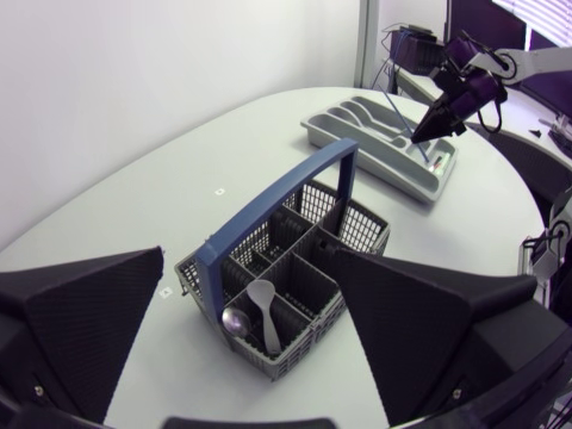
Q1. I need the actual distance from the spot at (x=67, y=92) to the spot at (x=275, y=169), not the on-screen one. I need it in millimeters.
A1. 497 mm

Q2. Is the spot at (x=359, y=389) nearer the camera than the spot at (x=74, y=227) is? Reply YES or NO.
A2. YES

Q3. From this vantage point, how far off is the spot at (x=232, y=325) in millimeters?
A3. 230 mm

